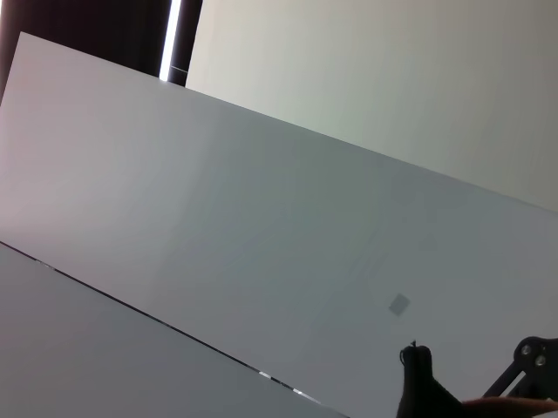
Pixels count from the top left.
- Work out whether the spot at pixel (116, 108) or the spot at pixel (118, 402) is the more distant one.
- The spot at pixel (116, 108)
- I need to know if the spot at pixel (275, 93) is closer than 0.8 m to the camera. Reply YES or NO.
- NO
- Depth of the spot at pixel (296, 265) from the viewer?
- Roughly 0.771 m
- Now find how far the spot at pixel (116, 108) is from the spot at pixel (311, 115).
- Roughly 0.539 m
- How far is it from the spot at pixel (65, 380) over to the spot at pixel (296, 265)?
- Roughly 0.345 m
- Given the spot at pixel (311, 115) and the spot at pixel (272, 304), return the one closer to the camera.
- The spot at pixel (272, 304)
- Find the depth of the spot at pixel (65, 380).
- Roughly 0.705 m
